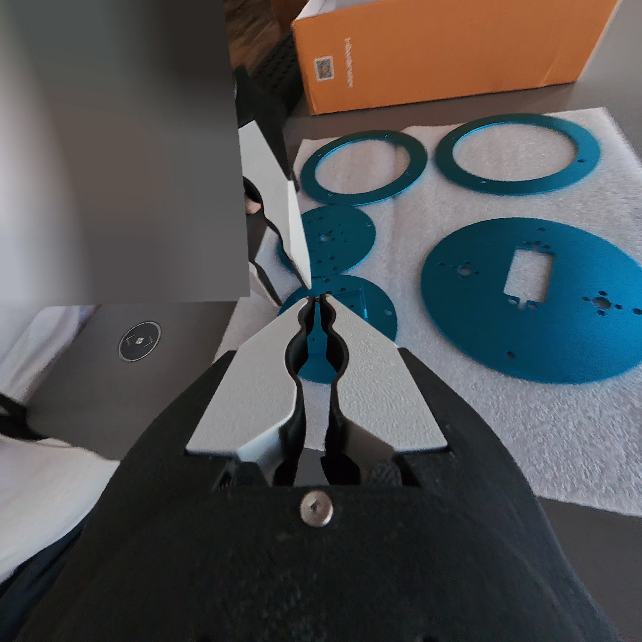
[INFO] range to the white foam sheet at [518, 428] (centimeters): 12.8
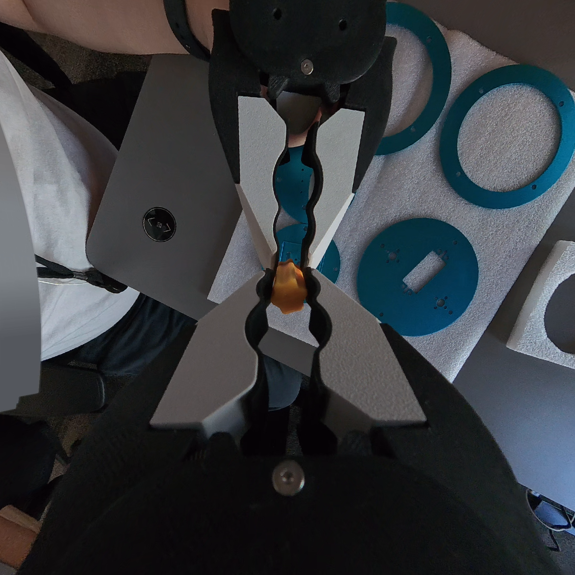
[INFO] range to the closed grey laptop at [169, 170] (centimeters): 26.9
